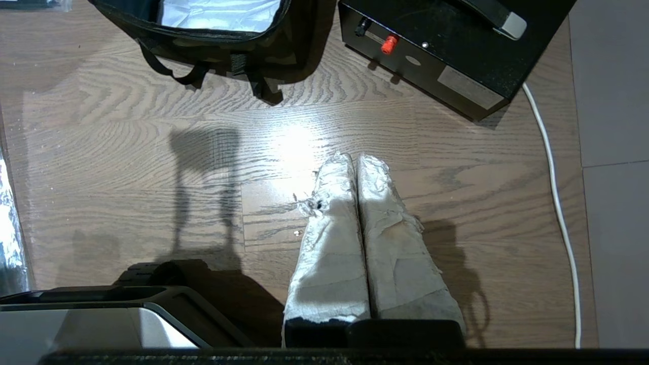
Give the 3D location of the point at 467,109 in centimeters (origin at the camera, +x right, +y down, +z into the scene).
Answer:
(23.0, -12.3, 53.3)

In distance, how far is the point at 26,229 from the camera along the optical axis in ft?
2.072

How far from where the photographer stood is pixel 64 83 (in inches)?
24.87

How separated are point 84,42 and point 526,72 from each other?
2.543 feet

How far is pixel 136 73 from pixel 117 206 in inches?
10.14

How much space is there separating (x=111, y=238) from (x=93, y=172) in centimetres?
13.4

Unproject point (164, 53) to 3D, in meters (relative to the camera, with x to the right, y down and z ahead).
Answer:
(-0.281, -0.225, 0.556)

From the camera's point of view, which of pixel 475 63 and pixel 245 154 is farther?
pixel 245 154

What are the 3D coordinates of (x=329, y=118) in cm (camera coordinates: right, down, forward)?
(0.5, -11.9, 59.7)

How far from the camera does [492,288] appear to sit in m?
0.559

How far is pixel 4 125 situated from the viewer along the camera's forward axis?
638 mm

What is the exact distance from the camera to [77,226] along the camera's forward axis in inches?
24.59

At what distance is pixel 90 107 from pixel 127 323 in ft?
1.559

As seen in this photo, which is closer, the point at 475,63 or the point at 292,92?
the point at 475,63

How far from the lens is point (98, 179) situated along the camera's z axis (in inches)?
24.56

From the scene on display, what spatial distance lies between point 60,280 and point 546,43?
35.96 inches

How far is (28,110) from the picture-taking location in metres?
0.636

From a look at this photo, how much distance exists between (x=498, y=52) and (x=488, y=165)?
205mm

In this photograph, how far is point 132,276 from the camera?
0.511 meters

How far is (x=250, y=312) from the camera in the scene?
1.959 ft
